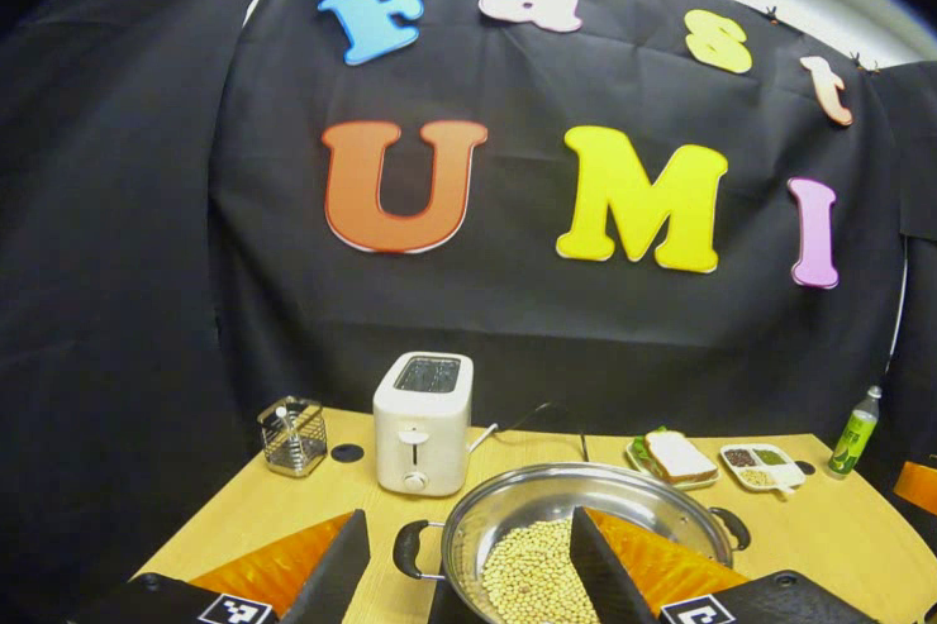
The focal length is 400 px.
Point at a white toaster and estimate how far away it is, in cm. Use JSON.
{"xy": [426, 389], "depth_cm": 51.2}
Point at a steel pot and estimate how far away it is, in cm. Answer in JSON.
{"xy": [532, 494], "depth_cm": 38.6}
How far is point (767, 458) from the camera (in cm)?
55.0
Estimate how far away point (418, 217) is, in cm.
68.1
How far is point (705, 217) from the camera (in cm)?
65.6
